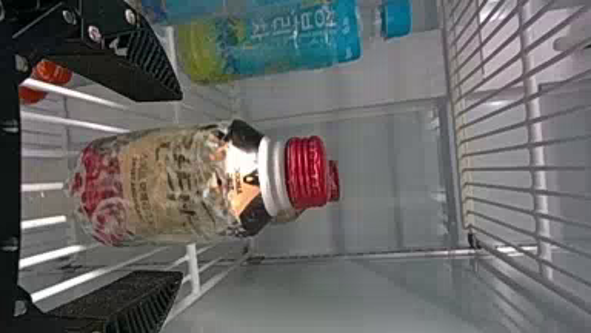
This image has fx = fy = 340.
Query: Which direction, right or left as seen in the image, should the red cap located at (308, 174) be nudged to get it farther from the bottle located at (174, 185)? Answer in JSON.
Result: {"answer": "right"}
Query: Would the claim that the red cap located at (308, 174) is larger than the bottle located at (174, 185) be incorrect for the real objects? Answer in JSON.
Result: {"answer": "yes"}
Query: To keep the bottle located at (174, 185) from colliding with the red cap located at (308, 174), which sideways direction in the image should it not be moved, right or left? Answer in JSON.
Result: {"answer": "right"}
